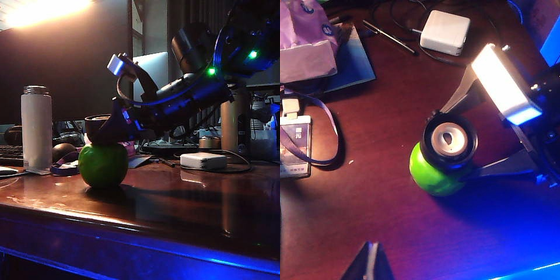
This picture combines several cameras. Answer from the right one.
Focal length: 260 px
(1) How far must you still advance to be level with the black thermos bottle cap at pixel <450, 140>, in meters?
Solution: 0.197 meters.
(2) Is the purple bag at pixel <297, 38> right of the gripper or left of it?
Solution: Left.
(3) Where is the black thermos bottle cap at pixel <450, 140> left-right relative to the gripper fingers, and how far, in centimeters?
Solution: 6.6 centimeters right.
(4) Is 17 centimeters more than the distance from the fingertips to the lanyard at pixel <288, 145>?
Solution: No.
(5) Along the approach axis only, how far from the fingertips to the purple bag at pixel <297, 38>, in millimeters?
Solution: 351 millimeters.
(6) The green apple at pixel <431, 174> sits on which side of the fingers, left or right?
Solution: Right.
